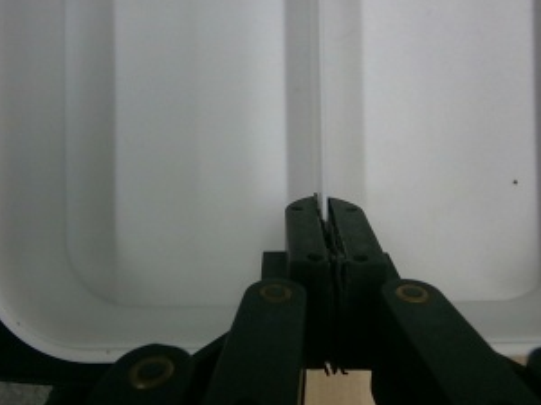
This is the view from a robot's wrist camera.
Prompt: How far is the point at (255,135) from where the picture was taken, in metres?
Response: About 0.19 m from the camera.

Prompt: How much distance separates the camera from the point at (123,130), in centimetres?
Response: Somewhere near 19 cm.

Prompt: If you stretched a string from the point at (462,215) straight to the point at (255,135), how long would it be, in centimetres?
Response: Around 11 cm.

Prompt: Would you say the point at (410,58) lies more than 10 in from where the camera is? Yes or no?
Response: No

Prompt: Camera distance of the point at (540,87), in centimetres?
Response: Approximately 18 cm.

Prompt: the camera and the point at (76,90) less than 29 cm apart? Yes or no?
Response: Yes

